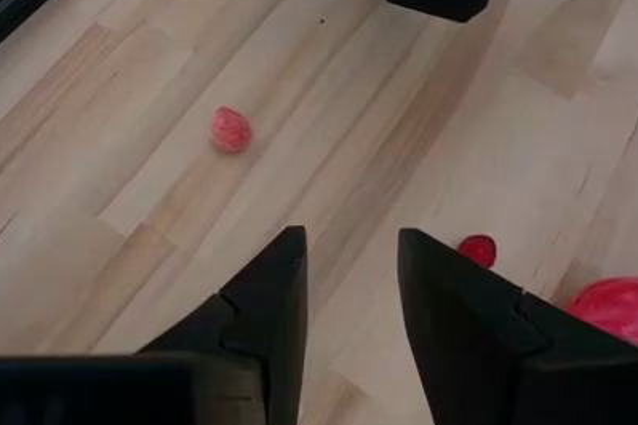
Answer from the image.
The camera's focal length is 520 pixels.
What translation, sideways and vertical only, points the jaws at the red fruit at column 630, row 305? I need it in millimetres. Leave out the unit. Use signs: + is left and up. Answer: [-162, -107]
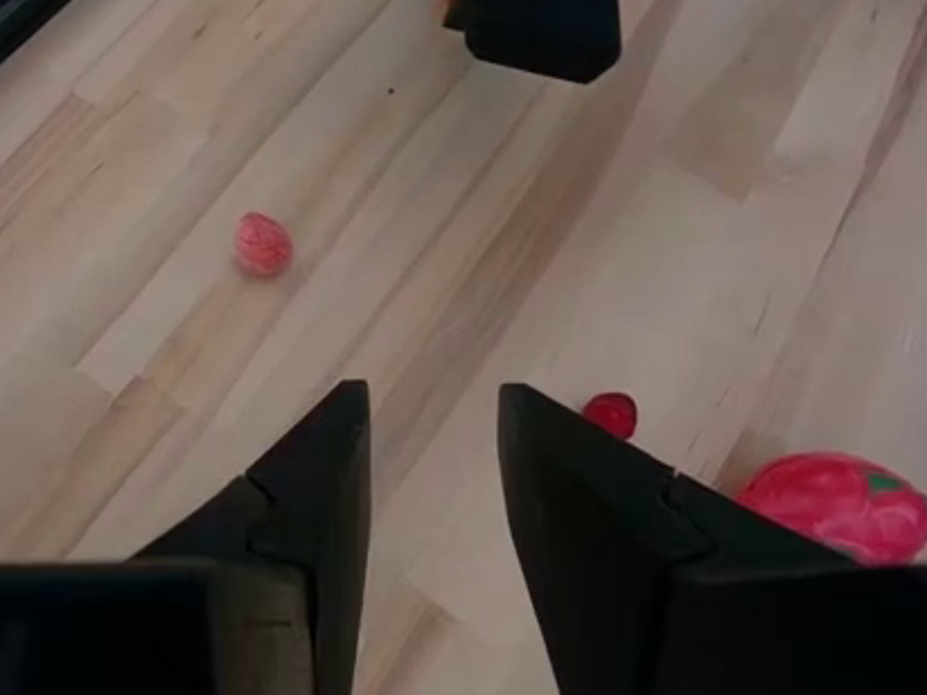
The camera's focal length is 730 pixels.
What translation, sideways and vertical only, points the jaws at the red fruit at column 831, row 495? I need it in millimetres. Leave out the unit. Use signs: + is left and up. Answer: [-163, -108]
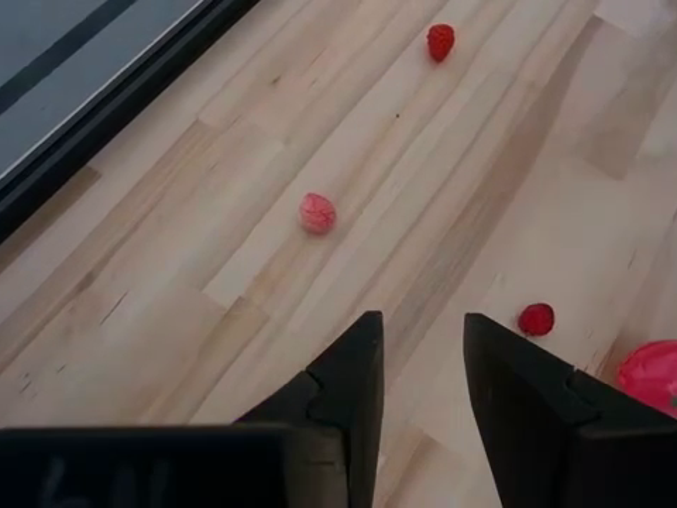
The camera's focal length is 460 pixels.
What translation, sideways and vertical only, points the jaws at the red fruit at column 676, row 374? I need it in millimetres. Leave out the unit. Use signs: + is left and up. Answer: [-163, -101]
